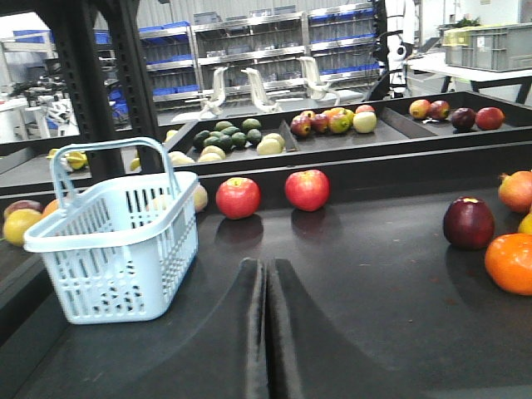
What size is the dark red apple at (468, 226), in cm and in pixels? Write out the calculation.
True span ≈ 8.3 cm
Edge pixels: (468, 196), (468, 248)
Span in the image = 248 - 196 = 52 px
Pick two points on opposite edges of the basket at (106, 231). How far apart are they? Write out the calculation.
True span ≈ 26.6 cm
Edge pixels: (27, 231), (196, 231)
Span in the image = 196 - 27 = 169 px
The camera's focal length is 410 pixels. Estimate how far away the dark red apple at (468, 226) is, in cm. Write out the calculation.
Depth = focal length * true span / span in the image = 410 * 8.3 / 52 = 65.4 cm
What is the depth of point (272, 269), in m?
0.117
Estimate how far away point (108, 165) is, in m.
1.070
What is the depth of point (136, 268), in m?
0.556
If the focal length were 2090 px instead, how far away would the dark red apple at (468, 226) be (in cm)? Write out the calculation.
Depth = focal length * true span / span in the image = 2090 * 8.3 / 52 = 333.6 cm
